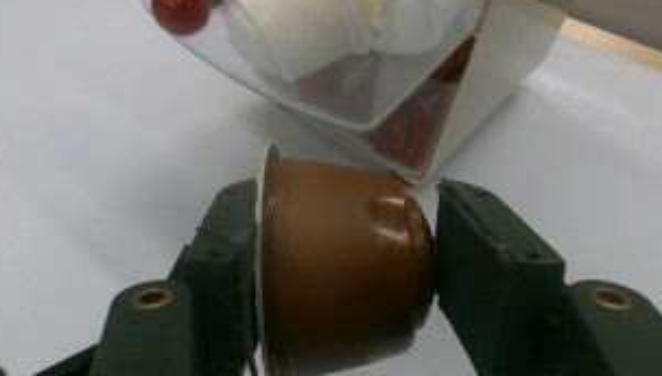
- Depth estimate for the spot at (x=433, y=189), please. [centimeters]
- Estimated at 26.6 cm.
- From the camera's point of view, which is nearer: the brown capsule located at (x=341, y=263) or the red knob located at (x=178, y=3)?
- The brown capsule, I think.
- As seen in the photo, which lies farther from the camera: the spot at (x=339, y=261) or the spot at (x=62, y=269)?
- The farther one is the spot at (x=62, y=269).
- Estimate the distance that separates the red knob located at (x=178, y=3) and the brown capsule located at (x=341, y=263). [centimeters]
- That's roughly 9.6 cm.
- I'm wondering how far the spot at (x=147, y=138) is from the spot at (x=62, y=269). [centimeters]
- It's about 8.9 cm.
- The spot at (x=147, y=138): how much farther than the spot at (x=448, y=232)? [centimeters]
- 17.3 cm more distance.
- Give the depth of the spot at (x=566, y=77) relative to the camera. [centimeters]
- The spot at (x=566, y=77) sits about 35.2 cm away.
